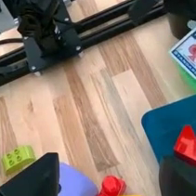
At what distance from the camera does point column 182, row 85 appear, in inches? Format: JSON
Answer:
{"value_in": 22.4}
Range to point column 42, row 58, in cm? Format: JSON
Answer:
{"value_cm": 66.9}
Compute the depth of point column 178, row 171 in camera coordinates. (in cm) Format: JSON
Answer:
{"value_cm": 9.0}
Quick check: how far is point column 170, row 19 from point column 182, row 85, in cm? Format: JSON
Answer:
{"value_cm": 14.1}
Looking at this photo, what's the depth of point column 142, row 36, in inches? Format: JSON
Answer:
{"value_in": 26.1}
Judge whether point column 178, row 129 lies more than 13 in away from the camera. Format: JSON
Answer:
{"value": true}
